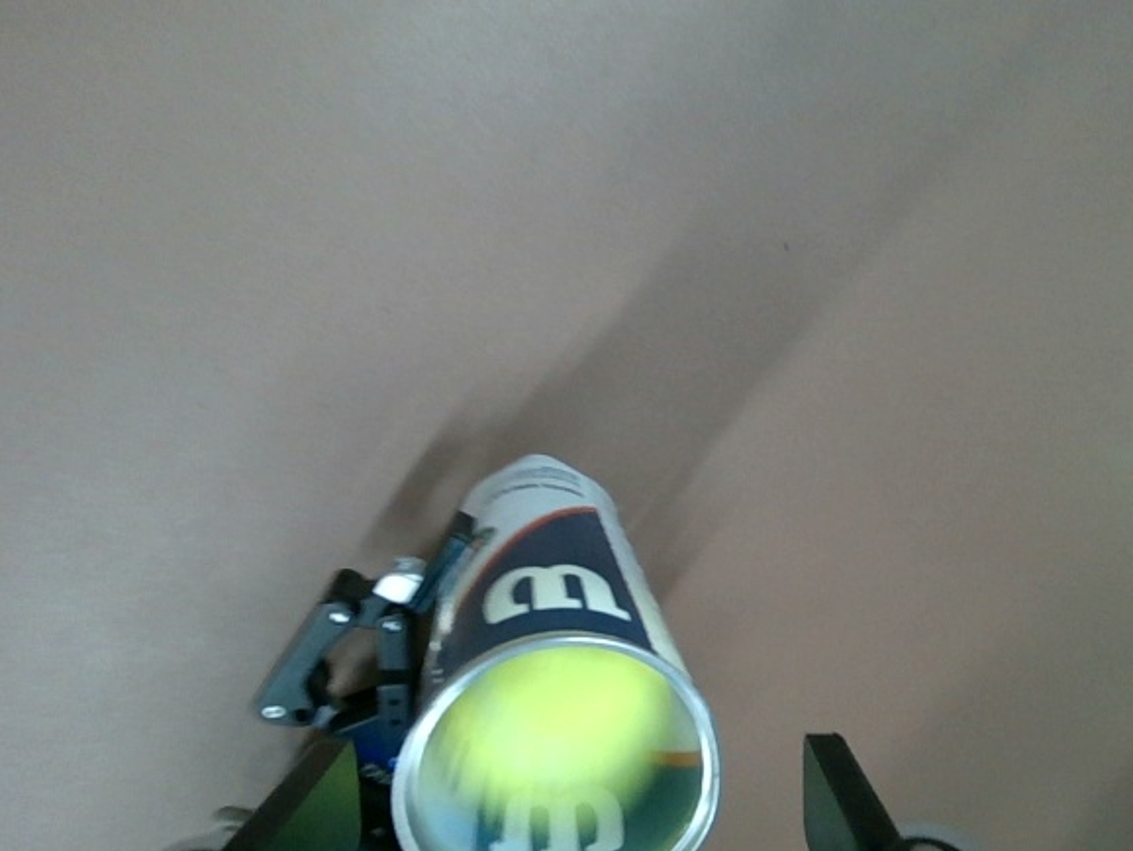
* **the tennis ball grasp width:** 5.5 cm.
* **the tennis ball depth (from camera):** 18.7 cm.
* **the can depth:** 18.3 cm.
